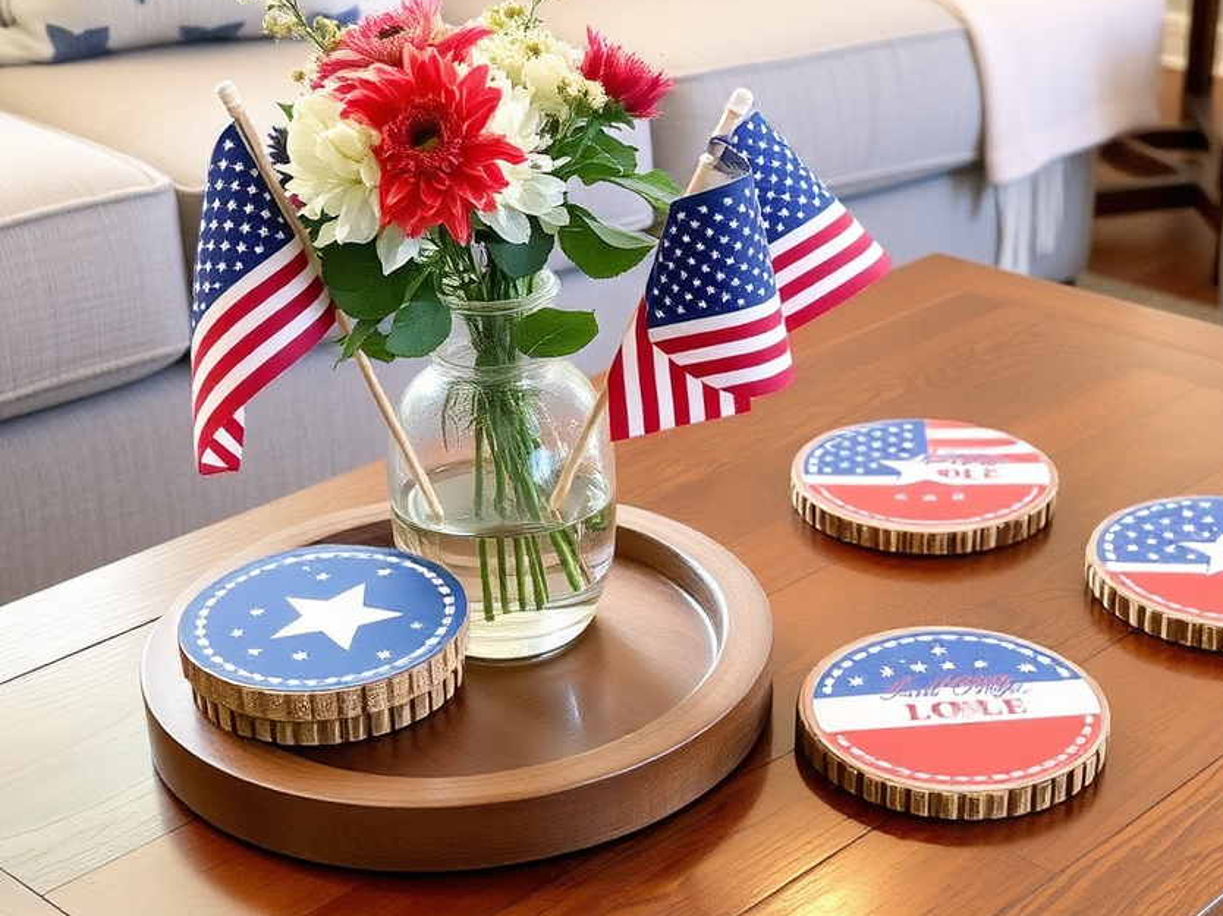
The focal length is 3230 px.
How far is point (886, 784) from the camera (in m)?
1.631
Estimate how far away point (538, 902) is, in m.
1.584
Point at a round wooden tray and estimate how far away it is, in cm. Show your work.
Location: (505, 727)
Opposite edges: (186, 802), (766, 663)
Size in pixels = √((766 − 186)² + (802 − 663)²) = 596 px
Physical size ≈ 30.3 cm
Depth = focal length × physical size / size in pixels = 3230 × 30.3 / 596 = 164.2 cm
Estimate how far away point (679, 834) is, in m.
1.628
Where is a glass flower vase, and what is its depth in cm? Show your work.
Location: (506, 479)
Opposite edges: (480, 305), (533, 658)
Size in pixels = √((533 − 480)² + (658 − 305)²) = 357 px
Physical size ≈ 18.6 cm
Depth = focal length × physical size / size in pixels = 3230 × 18.6 / 357 = 168.3 cm
